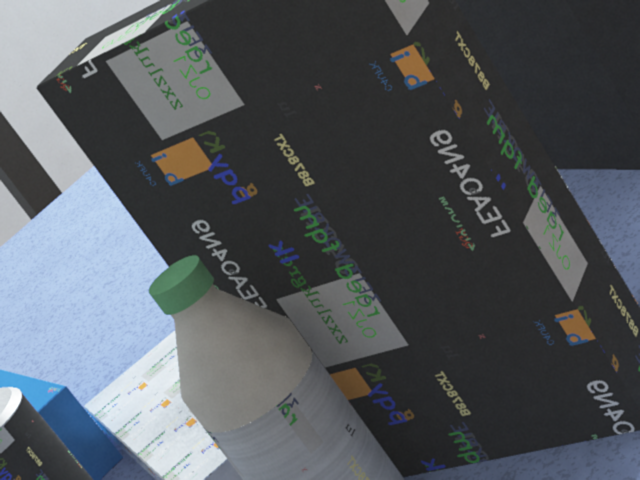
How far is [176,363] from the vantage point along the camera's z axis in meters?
1.056

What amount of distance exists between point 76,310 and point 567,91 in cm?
60.3

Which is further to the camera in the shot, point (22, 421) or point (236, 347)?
point (22, 421)

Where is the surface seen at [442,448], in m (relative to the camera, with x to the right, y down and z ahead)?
(0.066, 0.112, 0.770)

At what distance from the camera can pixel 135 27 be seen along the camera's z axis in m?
0.703

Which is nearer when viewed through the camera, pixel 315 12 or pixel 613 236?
pixel 315 12

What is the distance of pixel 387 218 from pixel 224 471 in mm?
266

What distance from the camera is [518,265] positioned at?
0.676 m

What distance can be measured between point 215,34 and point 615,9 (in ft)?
1.100

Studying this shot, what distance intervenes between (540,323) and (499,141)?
0.094 metres

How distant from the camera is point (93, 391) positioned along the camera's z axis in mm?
1170

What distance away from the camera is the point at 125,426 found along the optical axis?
101.3cm

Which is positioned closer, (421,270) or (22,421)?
(421,270)

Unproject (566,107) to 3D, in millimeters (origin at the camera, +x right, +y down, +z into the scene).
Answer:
(164, -88, 956)

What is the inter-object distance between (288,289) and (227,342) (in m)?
0.060

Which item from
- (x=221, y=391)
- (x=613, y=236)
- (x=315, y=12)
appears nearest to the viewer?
(x=315, y=12)

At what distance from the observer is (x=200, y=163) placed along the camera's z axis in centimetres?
71.4

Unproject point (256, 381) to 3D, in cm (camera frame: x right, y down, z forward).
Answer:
(-3.1, 6.8, 69.3)

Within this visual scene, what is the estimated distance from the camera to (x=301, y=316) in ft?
2.464

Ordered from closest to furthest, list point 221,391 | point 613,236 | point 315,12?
point 315,12 < point 221,391 < point 613,236

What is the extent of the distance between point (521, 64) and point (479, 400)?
30.4cm

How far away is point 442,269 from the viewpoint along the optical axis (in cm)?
69.5

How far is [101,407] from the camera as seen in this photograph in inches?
42.04
